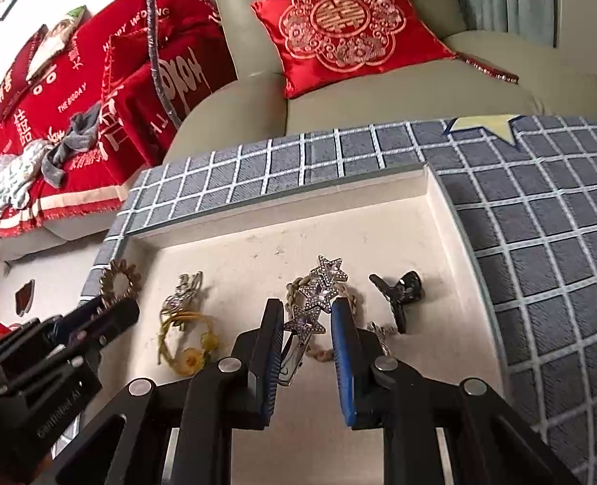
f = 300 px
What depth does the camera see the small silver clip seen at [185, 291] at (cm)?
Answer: 22.8 cm
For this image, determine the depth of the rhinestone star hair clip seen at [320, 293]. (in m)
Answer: 0.134 m
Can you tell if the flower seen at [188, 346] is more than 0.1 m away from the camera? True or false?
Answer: true
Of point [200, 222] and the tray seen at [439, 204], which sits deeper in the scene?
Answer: point [200, 222]
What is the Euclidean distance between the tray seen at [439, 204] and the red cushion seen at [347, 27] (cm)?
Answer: 58.8 cm
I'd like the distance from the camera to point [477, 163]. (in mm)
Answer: 230 mm
